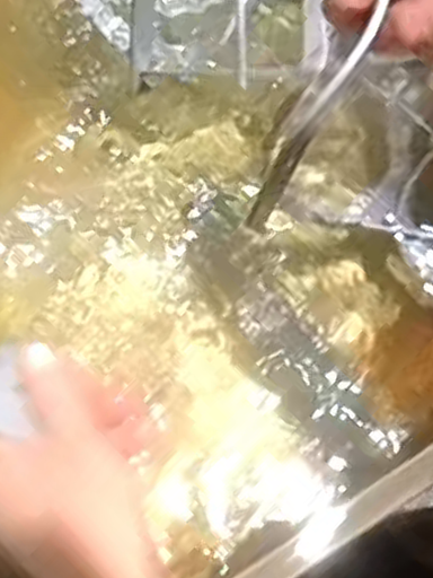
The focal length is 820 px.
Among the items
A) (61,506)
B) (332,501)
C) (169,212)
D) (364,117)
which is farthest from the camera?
(364,117)

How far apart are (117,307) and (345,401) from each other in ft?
0.595

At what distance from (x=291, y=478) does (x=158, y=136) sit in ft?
0.957

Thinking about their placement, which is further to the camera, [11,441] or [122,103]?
[122,103]

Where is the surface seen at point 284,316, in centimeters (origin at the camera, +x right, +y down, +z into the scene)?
(5.1, 2.2, 61.7)

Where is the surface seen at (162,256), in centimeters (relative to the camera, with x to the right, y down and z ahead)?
(-4.1, -2.4, 62.3)

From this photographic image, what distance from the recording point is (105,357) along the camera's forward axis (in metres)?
0.596

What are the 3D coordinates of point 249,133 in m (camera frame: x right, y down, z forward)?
(0.027, -0.127, 0.686)

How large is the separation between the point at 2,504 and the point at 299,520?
0.305 meters

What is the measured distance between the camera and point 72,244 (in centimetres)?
62.0

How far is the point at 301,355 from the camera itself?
609 mm

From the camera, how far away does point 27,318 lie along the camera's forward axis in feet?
1.954

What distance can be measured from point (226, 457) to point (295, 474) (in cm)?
5.1

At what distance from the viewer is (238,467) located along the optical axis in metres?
0.582

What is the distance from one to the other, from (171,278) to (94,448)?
12.00 inches

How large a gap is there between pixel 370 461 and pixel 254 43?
1.267 ft

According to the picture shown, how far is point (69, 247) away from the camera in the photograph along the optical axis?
619 mm

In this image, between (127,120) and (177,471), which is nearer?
(177,471)

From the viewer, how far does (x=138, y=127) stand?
67.0 cm

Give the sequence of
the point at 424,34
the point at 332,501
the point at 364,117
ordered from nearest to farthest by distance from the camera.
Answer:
the point at 424,34 < the point at 332,501 < the point at 364,117

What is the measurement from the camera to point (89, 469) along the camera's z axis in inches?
12.46

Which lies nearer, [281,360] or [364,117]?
[281,360]

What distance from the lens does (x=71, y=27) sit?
69.0cm
